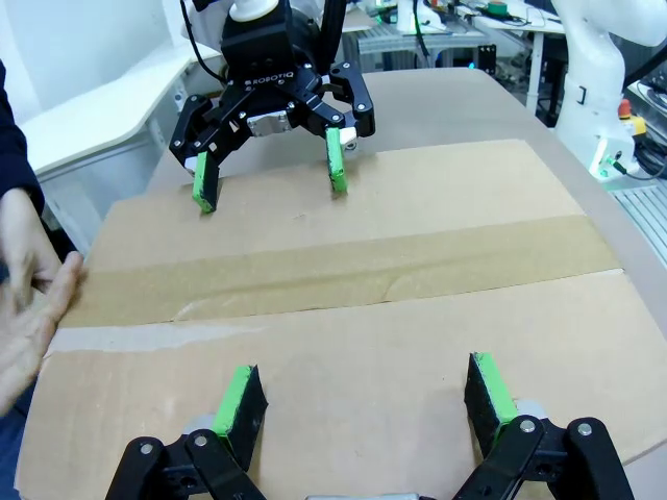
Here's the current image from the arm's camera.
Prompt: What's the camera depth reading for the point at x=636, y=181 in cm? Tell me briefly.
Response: Roughly 58.8 cm.

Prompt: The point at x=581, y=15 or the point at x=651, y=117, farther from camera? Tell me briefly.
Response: My answer is the point at x=651, y=117.

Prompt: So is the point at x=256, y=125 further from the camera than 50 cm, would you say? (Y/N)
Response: N

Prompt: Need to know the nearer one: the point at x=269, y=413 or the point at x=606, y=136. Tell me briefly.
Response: The point at x=269, y=413.

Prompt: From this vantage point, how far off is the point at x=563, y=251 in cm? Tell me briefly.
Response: Roughly 17.8 cm.

